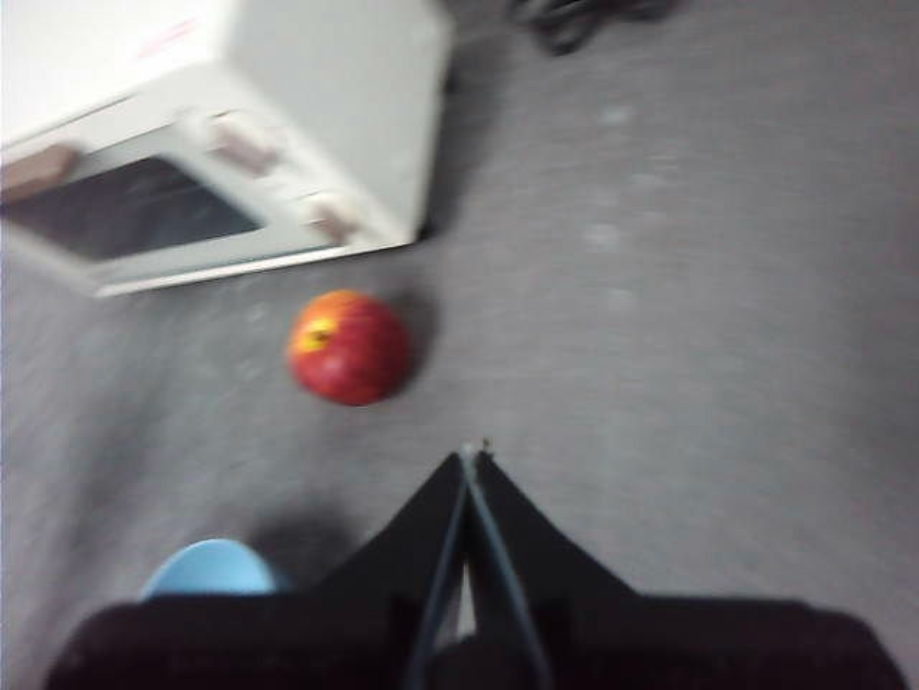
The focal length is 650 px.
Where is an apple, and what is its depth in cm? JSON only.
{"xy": [349, 348], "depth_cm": 39.0}
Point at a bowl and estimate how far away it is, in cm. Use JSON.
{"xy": [208, 568], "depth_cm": 40.7}
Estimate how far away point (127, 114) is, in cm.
35.8
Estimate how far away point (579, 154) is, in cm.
45.2
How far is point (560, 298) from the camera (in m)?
0.412
